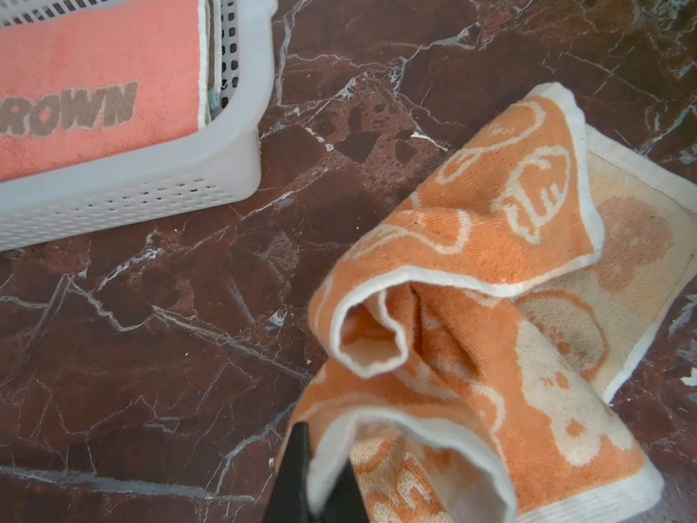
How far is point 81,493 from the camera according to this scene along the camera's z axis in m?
0.18

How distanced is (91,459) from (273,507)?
21.0 centimetres

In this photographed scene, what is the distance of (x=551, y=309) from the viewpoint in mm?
189

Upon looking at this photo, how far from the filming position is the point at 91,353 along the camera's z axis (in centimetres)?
20.4

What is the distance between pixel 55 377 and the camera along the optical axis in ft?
0.66

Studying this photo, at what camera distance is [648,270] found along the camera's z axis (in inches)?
7.72

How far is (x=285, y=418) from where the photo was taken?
0.19m

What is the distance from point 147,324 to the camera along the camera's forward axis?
8.12 inches

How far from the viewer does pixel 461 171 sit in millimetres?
184

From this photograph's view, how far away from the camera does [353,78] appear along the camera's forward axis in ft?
0.79

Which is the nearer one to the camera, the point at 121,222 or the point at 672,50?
the point at 121,222

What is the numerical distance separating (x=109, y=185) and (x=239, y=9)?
8.7 centimetres

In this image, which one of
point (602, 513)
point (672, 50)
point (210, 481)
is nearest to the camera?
point (602, 513)

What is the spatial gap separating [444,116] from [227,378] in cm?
22.3

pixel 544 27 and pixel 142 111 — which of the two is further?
pixel 544 27

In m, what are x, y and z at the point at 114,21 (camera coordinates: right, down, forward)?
(-0.195, -0.186, 0.242)

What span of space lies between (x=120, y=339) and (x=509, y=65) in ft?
1.08

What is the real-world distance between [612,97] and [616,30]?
0.05m

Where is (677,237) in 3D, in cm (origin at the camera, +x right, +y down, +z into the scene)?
(18.9, -1.3, 19.9)

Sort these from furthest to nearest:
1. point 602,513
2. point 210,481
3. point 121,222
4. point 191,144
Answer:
point 121,222
point 210,481
point 602,513
point 191,144

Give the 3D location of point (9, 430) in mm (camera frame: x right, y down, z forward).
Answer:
(-235, 109, 195)

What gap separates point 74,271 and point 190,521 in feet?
0.60

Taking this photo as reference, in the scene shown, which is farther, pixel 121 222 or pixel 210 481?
pixel 121 222
